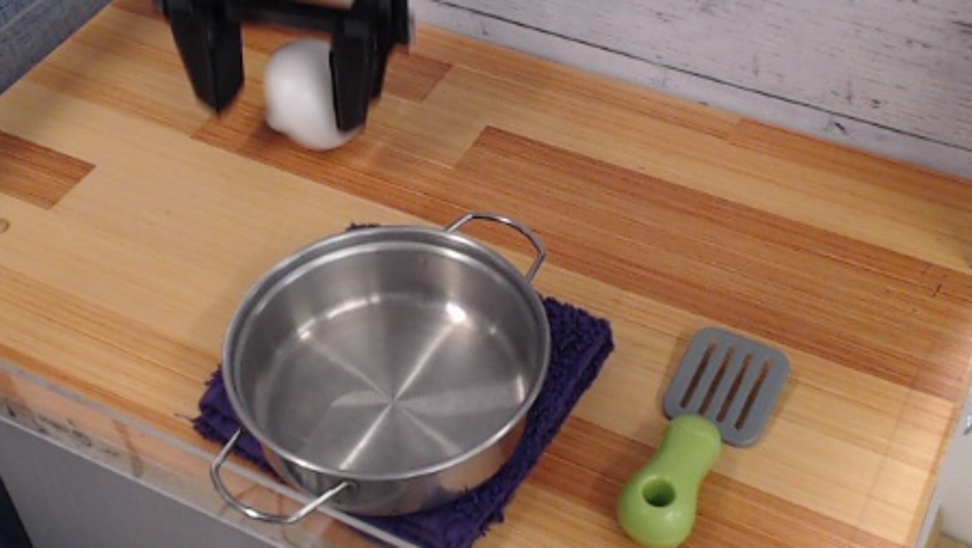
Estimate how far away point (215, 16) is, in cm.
49.3
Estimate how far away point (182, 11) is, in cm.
48.4
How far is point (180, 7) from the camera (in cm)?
48.3
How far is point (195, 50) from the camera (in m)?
0.494
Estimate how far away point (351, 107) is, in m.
0.492
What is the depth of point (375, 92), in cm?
51.3
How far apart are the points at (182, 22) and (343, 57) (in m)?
0.063
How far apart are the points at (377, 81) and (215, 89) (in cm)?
6.3
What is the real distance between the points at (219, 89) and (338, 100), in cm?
5.4
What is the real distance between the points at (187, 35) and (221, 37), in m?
0.018
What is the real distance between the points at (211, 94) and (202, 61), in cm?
1.5
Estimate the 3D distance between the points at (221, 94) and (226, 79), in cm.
0.6
